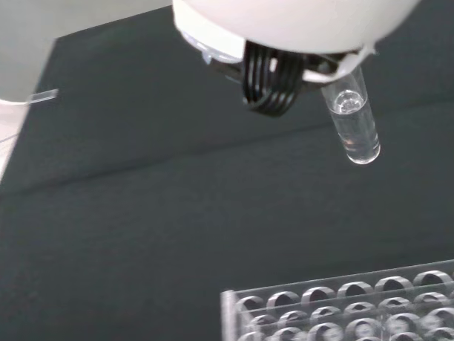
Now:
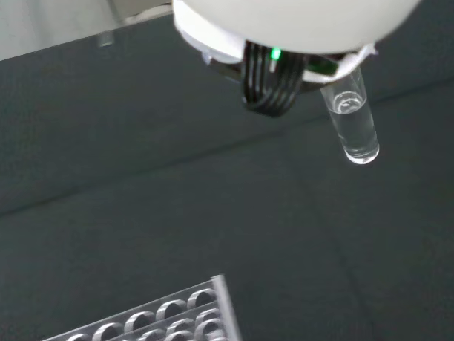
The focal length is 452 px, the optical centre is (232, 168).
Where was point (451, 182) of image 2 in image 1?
out of view
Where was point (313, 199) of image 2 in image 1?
out of view
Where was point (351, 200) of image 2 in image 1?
out of view
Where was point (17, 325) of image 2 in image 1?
[313, 247]
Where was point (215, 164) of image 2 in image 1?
out of view
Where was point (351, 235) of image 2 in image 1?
out of view
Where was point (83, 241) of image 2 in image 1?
[376, 171]
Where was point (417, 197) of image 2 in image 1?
out of view
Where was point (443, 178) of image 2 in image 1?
out of view
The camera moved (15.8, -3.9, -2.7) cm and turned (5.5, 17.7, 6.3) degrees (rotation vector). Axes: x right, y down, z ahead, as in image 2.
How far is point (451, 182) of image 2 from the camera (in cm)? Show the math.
In image 1: out of view, so can't triangulate
Estimated depth ≈ 47.2 cm
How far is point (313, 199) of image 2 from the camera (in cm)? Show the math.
In image 1: out of view, so can't triangulate
Estimated depth ≈ 47.9 cm
